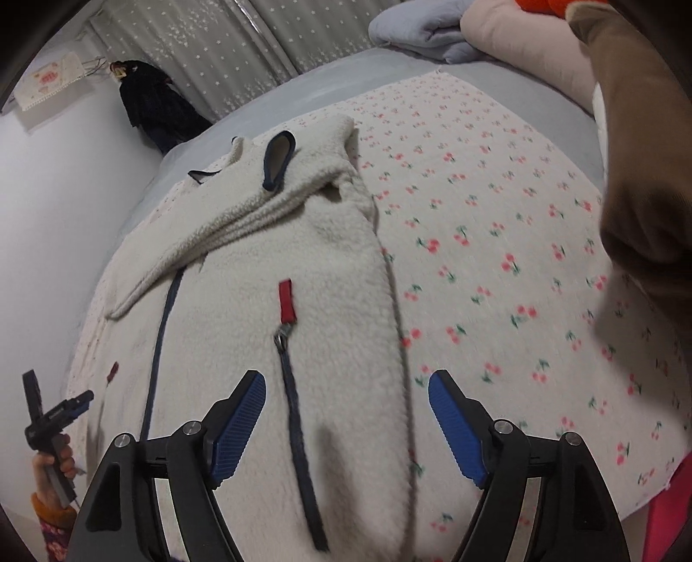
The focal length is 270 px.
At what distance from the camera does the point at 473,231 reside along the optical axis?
189 millimetres

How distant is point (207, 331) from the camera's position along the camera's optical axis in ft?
0.73

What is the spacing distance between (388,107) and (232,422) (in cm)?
48.1

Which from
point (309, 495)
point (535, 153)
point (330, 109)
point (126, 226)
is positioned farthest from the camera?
point (126, 226)

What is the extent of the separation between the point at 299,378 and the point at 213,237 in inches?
8.66

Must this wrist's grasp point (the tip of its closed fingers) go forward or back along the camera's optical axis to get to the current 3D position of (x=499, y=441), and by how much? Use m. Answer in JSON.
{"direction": "back", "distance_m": 0.067}

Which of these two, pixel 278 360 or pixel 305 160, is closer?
pixel 278 360

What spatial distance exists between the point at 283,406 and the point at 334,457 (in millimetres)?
48

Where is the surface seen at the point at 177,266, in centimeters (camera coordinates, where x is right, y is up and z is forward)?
(-23.2, 4.9, 31.7)

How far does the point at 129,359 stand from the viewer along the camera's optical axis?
269 mm

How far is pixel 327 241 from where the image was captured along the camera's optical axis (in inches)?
8.58

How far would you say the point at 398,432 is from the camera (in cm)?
12.1

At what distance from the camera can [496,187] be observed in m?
0.20

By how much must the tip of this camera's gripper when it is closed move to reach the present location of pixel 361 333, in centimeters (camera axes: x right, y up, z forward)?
(0.9, 1.8, 3.0)

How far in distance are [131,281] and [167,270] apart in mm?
144

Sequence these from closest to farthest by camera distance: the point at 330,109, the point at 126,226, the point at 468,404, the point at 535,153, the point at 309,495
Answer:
the point at 468,404 < the point at 309,495 < the point at 535,153 < the point at 330,109 < the point at 126,226

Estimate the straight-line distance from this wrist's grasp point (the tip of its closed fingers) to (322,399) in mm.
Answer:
33

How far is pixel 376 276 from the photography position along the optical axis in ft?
0.56

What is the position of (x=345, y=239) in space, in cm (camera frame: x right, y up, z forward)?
(0.1, 4.8, 20.5)

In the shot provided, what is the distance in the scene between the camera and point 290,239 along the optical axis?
0.24 metres

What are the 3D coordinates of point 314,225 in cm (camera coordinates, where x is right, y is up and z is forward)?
(-2.8, 7.0, 23.7)

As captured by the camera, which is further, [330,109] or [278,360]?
[330,109]

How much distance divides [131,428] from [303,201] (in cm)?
32.3

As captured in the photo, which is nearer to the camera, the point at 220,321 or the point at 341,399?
the point at 341,399

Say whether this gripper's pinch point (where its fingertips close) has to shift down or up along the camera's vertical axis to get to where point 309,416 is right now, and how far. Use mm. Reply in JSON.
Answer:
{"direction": "down", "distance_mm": 32}

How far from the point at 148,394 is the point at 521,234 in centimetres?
38.4

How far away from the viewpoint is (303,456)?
13.7cm
